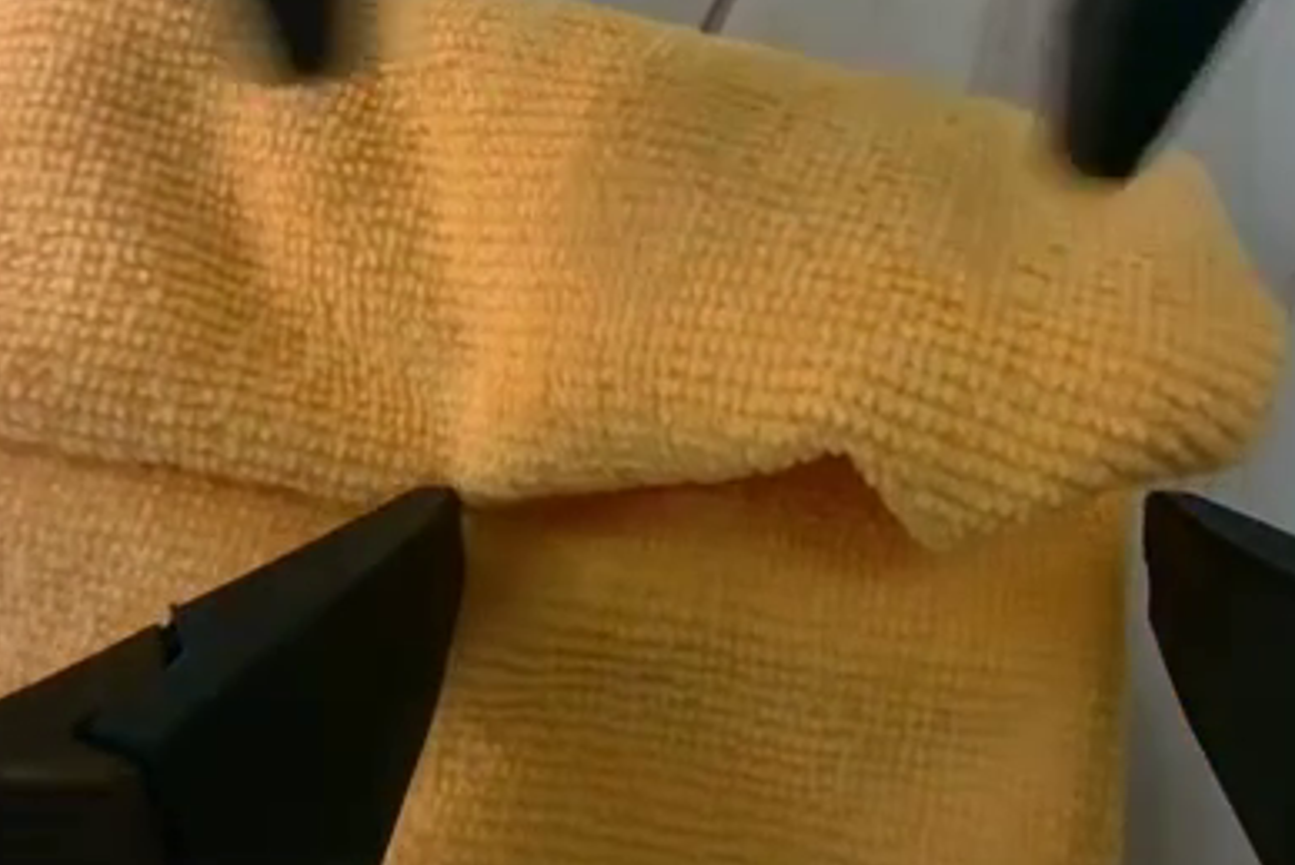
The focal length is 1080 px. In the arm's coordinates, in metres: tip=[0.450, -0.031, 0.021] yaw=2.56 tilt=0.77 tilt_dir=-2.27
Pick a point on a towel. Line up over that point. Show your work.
Towel: pixel (91, 302)
Spot straight below the gripper: (806, 537)
Error right in the picture ≈ -0.070 m
Error up in the picture ≈ 0.020 m
Picture right, in the arm's axes = (cos(yaw), sin(yaw)) = (cos(2.56), sin(2.56)) = (-0.836, 0.549)
Picture up, in the arm's axes = (-sin(yaw), cos(yaw)) = (-0.549, -0.836)
Move = error right × picture right + error up × picture up = -0.070 × (-0.836, 0.549) + 0.020 × (-0.549, -0.836) = (0.048, -0.055) m
Target = tip + move = (0.450, -0.031) + (0.048, -0.055) = (0.498, -0.086) m
Length of the move = √(0.048² + (-0.055)²) = 0.073 m
Lined up to begin with (within 0.02 m)? 0.073 ≥ 0.02, so no
